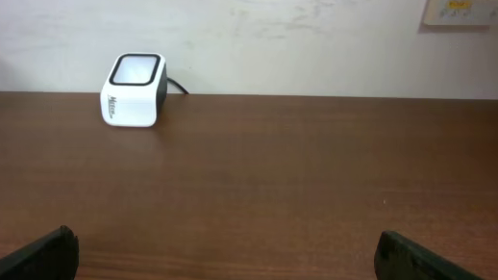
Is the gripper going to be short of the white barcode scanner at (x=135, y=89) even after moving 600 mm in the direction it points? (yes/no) no
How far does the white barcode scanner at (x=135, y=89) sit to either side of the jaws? About 14.4 cm left.
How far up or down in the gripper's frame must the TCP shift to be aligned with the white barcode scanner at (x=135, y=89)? Move the gripper 7.3 cm down.
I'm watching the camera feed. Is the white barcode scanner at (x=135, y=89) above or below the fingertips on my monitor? In the shot, the white barcode scanner at (x=135, y=89) is above the fingertips.
